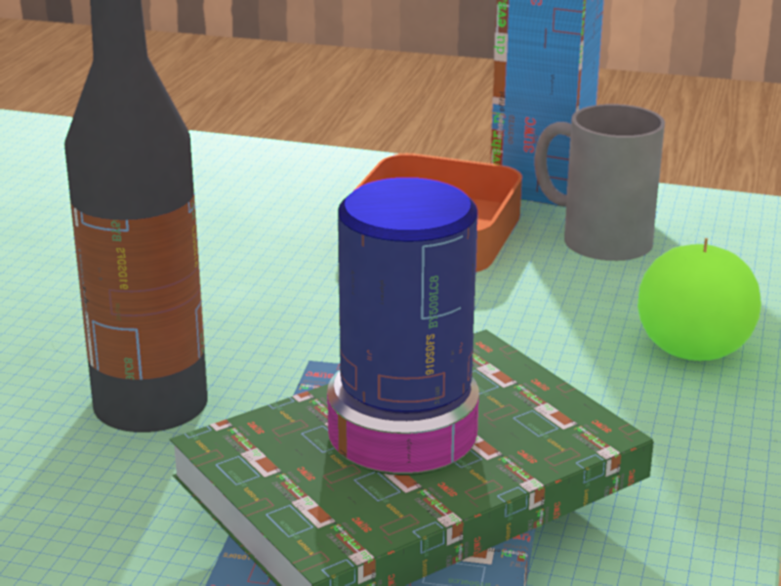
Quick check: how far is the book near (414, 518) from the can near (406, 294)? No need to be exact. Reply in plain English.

Looks like 5 inches.

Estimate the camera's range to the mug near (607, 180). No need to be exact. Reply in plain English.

44 inches.

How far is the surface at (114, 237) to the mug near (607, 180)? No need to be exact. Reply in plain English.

About 17 inches.

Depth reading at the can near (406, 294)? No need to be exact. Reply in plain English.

The camera is 29 inches from the can near (406, 294).

